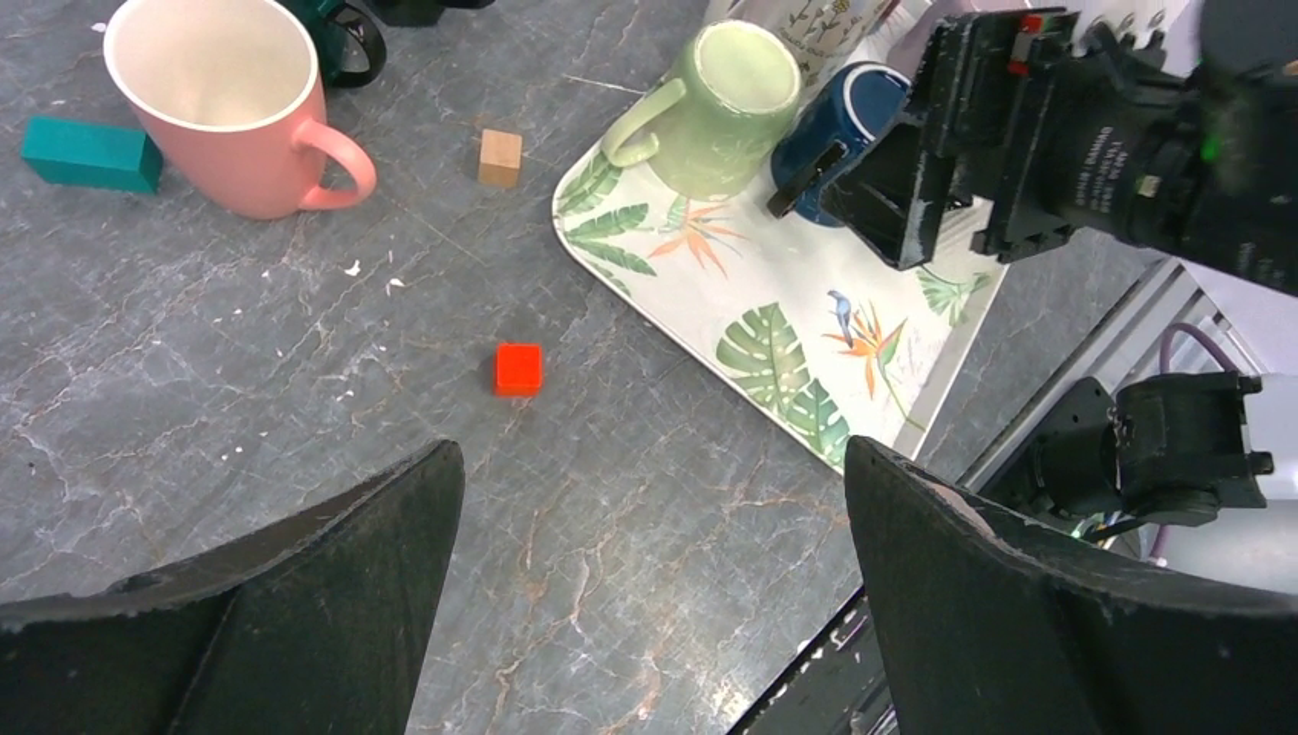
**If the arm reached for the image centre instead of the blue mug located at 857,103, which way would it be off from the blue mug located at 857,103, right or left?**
left

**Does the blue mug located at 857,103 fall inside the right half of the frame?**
yes

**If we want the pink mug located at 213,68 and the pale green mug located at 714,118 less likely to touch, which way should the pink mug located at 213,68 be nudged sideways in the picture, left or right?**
left

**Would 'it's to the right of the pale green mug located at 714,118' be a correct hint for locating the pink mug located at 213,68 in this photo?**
no

